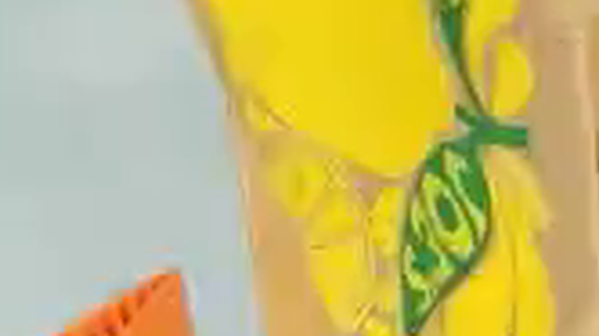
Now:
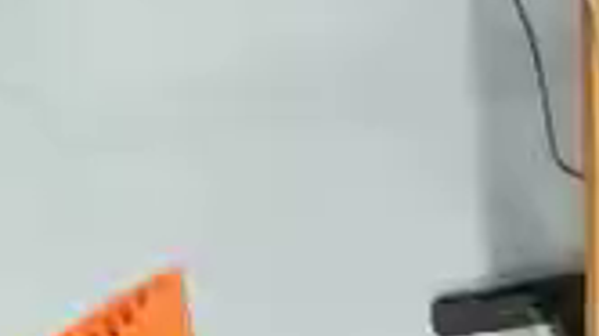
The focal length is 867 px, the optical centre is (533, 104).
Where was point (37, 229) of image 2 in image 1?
out of view
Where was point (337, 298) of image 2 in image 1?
out of view
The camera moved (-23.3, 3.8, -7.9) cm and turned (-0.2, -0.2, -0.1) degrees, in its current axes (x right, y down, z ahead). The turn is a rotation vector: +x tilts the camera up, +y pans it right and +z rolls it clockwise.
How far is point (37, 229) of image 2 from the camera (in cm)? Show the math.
Match in image 1: out of view, so can't triangulate
Depth by eye: about 117.1 cm
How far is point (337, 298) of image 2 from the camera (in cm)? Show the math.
Match in image 1: out of view, so can't triangulate
Depth by eye: about 136.0 cm
